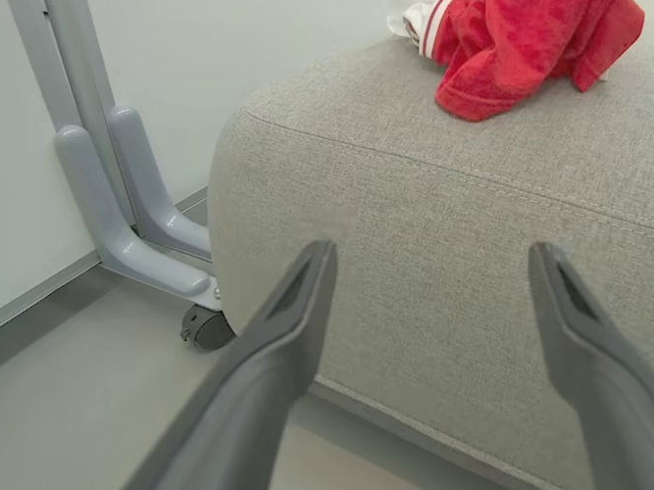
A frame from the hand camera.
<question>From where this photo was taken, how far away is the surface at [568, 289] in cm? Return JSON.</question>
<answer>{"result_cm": 8.2}</answer>
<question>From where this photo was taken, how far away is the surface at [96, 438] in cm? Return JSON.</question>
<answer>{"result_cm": 52.7}</answer>
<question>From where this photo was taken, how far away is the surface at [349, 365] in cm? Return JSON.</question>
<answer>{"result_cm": 38.7}</answer>
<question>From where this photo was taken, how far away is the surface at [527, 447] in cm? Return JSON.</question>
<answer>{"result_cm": 31.8}</answer>
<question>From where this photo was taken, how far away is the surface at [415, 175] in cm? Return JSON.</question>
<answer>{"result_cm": 29.8}</answer>
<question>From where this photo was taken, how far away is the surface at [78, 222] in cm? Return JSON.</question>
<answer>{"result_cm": 63.0}</answer>
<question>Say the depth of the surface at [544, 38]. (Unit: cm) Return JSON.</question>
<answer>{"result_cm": 28.7}</answer>
